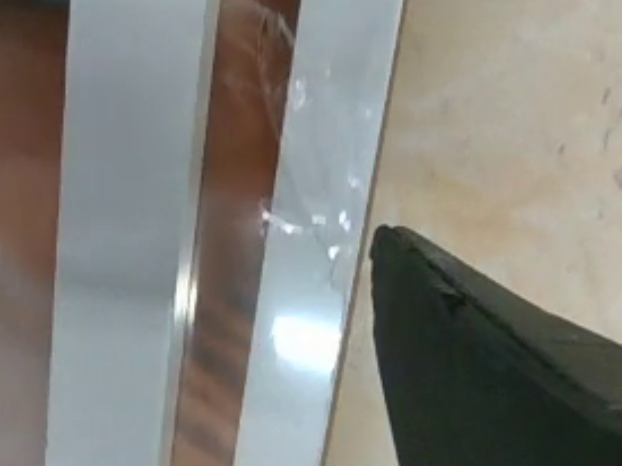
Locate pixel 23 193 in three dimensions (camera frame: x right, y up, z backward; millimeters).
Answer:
(-53, 7, -176)

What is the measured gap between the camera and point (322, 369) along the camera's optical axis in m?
0.189

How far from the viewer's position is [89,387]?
191 millimetres

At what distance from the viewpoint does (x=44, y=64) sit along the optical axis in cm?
16.6

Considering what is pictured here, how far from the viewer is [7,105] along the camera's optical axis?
0.169 metres

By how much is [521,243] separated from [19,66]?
94 millimetres

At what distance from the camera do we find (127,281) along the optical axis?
18.1cm

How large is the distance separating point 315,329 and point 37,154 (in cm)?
6.0

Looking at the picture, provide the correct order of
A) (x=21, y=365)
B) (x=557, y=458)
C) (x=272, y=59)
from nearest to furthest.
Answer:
(x=557, y=458) < (x=272, y=59) < (x=21, y=365)

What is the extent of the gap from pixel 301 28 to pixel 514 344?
77mm

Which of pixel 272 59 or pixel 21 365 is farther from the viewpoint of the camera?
pixel 21 365

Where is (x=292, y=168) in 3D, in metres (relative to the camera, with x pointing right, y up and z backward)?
(-0.004, 0.011, -0.173)

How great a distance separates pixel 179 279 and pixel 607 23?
3.31 inches

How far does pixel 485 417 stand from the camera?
11.0 cm

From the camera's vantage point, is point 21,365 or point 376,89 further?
point 21,365

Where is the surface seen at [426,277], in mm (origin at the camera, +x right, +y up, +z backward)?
(13, -5, -127)

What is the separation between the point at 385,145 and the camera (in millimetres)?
175

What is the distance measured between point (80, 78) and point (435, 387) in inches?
3.21

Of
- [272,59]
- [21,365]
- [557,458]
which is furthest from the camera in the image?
[21,365]

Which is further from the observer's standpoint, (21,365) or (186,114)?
(21,365)

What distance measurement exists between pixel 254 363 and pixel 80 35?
0.070 meters

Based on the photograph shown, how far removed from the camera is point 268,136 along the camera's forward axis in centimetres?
17.1

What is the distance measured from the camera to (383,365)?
0.482 ft
